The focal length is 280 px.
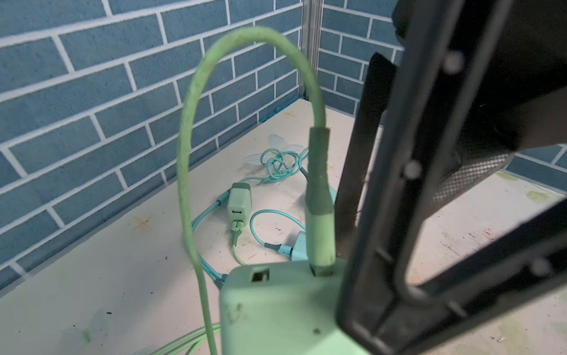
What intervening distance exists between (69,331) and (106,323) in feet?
0.120

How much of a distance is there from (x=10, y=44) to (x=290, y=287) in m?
0.371

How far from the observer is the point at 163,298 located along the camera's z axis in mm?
321

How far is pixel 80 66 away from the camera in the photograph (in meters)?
0.344

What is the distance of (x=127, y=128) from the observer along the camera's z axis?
16.29 inches

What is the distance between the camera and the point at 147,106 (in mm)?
427

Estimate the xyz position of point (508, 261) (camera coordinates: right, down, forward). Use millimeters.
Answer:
(37, 13, 43)

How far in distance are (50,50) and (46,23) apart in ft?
0.077

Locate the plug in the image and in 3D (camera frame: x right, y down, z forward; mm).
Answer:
[286,346], at (1, 41, 68)

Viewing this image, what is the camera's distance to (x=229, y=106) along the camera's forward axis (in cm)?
56.2

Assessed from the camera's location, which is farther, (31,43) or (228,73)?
(228,73)

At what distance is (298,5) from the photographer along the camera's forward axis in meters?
0.631

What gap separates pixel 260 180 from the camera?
18.79 inches

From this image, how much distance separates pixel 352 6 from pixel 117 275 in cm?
61.7

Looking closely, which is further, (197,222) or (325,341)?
(197,222)

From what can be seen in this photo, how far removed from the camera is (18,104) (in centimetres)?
31.1

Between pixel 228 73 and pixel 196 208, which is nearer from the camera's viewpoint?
pixel 196 208

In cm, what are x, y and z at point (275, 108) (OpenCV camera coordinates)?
(-1.9, -14.9, 69.3)
